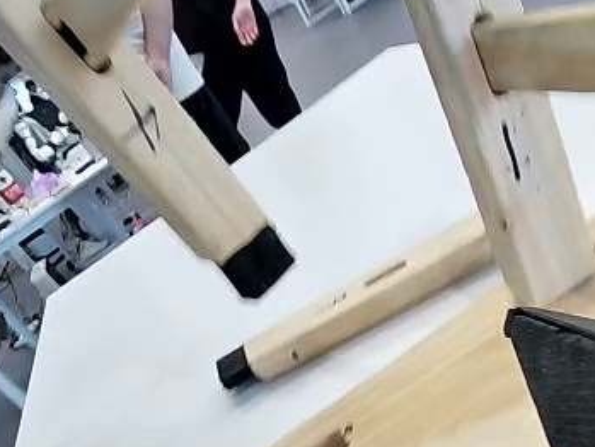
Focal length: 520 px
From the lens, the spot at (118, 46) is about 20.8cm away.
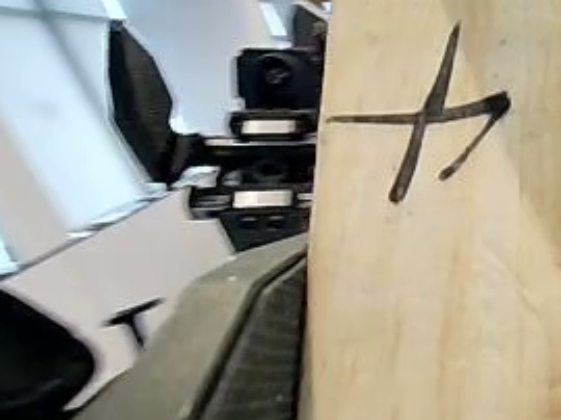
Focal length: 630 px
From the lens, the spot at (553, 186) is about 8.1cm away.
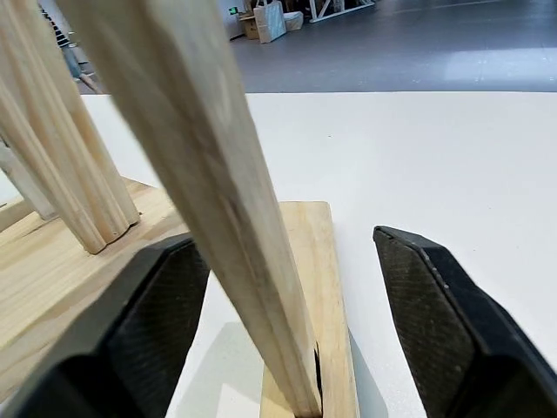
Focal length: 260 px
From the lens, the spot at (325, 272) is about 14.6cm away.
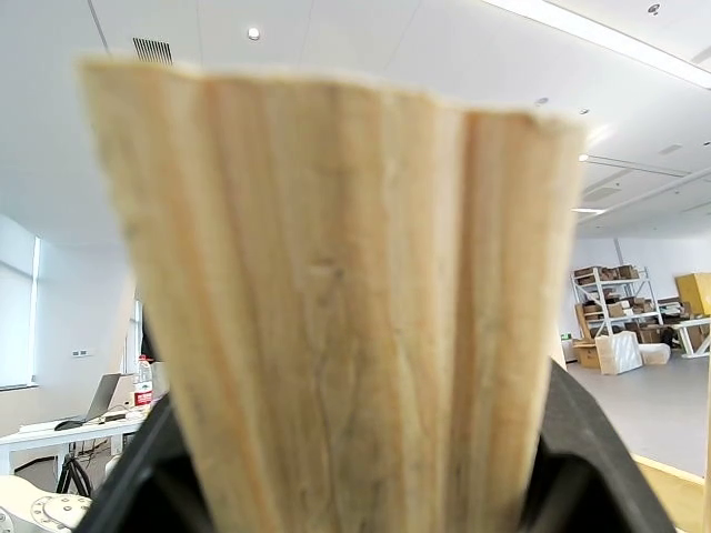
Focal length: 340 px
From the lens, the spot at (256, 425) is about 5.2cm away.
